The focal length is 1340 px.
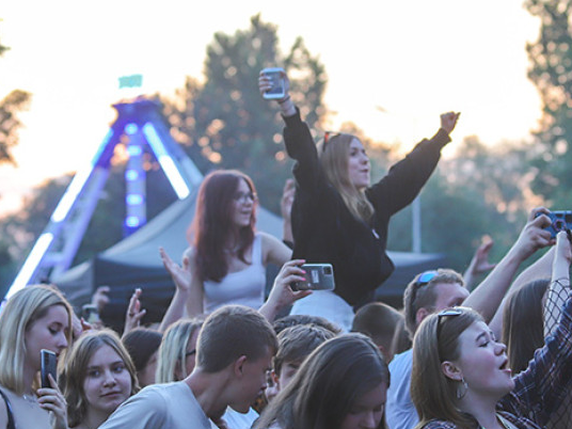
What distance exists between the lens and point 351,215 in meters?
6.74

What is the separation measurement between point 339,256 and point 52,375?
2037mm

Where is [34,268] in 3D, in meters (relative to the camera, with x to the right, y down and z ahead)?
(-3.89, 0.84, 20.89)

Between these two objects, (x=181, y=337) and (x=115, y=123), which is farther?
(x=115, y=123)

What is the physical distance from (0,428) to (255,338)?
60.9 inches

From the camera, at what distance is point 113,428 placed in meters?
4.18

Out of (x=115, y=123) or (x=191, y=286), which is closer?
(x=191, y=286)

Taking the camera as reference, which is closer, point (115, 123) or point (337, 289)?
point (337, 289)

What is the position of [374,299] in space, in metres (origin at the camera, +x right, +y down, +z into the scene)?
(0.51, 0.49, 7.72)

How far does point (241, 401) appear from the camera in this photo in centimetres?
433

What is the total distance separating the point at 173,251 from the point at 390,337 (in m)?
11.3

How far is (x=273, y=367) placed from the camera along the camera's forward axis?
5000 millimetres

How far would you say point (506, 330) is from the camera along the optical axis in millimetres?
5060

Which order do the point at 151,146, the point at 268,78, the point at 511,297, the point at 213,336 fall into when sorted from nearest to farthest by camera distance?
the point at 213,336, the point at 511,297, the point at 268,78, the point at 151,146

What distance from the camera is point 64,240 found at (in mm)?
30481

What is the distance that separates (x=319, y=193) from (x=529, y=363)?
2.25m

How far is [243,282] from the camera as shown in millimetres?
6901

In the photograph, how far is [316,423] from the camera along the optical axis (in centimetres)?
377

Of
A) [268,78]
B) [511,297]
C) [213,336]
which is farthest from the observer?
[268,78]

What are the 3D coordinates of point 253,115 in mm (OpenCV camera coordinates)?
(-1682, -5119, 69479)

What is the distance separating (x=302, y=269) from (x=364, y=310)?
0.69 meters

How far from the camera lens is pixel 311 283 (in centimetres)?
565

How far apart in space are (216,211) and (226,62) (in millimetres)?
63845
